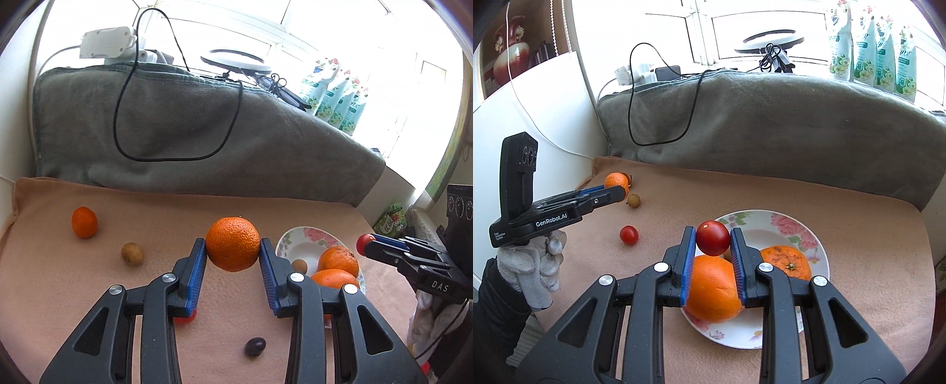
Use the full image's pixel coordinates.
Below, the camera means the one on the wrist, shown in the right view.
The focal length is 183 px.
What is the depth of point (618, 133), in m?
0.44
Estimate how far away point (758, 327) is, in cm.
14.3
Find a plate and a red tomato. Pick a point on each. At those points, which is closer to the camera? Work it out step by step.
Plate: pixel (812, 239), depth ≈ 19.5 cm
Red tomato: pixel (712, 237), depth ≈ 11.4 cm
Comparison: 11.4 < 19.5
Closer to the camera: red tomato
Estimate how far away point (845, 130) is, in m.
0.20
